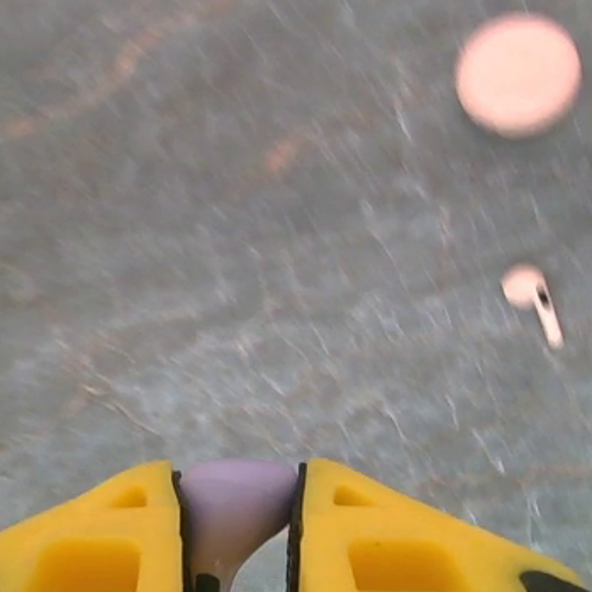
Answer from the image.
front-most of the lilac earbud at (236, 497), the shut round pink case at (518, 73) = the lilac earbud
